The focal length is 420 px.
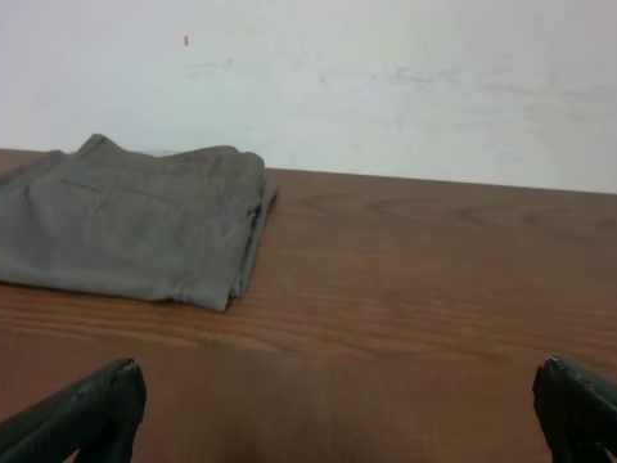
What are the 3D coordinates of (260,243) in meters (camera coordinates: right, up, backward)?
(-0.050, -0.013, -0.449)

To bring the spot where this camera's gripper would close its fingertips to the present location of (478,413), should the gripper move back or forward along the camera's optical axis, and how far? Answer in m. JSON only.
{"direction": "forward", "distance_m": 0.182}

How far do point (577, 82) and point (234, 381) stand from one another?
0.548 m

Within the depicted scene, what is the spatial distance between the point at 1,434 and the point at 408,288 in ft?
1.167

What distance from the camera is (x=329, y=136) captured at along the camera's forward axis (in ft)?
1.900

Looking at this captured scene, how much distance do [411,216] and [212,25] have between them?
337 mm

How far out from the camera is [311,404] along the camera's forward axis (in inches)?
11.09

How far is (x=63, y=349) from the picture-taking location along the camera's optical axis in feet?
1.047

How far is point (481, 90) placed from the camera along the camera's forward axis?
531 mm

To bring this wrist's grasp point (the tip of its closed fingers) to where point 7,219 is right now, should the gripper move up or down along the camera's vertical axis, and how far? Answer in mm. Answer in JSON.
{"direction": "up", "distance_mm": 45}

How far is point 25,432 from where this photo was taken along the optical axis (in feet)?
0.212

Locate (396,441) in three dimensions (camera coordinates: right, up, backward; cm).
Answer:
(5.6, -13.3, -25.9)

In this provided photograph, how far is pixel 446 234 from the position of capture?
0.477m

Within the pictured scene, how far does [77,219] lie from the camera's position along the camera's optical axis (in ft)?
1.398

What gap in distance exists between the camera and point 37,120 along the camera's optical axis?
60.2 cm

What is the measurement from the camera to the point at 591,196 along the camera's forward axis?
1.914ft

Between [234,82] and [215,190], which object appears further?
[234,82]

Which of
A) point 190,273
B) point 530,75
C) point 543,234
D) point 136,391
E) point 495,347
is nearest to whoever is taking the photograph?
point 136,391

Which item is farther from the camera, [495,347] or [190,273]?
[190,273]

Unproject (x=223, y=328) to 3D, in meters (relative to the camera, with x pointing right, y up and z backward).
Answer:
(-0.068, -0.078, -0.341)

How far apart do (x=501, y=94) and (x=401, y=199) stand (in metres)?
0.192

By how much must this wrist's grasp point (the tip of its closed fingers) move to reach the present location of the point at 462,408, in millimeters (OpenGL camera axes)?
(100, -88, -185)

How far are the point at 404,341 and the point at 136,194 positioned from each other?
32.0cm

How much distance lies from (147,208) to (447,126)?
394mm

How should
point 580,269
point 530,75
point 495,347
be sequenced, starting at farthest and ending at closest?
point 530,75
point 580,269
point 495,347

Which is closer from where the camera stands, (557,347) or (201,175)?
(557,347)

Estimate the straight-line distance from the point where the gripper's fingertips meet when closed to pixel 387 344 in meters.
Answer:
0.248
